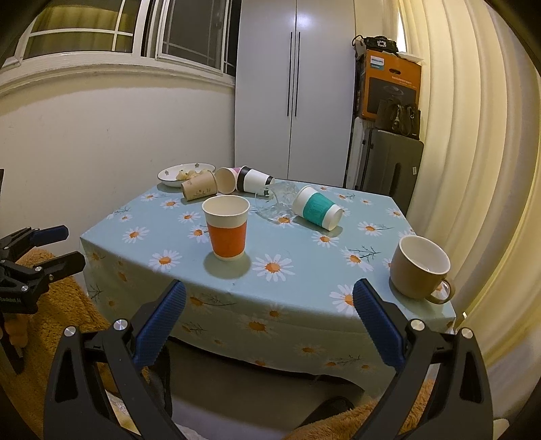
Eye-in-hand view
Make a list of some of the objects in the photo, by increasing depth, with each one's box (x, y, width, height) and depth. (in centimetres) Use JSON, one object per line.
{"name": "orange and white paper cup", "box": [202, 195, 48, 66], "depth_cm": 28.1}
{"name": "brown mug", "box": [390, 235, 65, 69], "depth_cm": 28.9}
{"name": "teal and white paper cup", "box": [292, 185, 51, 46], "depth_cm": 42.0}
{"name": "clear plastic cup", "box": [255, 181, 44, 42], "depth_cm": 50.3}
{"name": "brown paper cup", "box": [181, 172, 36, 29], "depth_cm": 51.7}
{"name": "pink and white paper cup", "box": [237, 166, 38, 30], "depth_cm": 54.5}
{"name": "pink and white paper cup", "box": [214, 168, 27, 26], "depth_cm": 55.3}
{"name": "white bowl", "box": [158, 163, 57, 24], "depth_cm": 66.7}
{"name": "dark brown handbag", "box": [375, 97, 45, 43], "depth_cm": 96.3}
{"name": "orange cardboard box", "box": [357, 50, 64, 70], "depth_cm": 97.2}
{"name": "gray suitcase", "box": [356, 128, 68, 87], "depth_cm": 107.6}
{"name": "white wardrobe", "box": [235, 0, 120, 186], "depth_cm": 137.5}

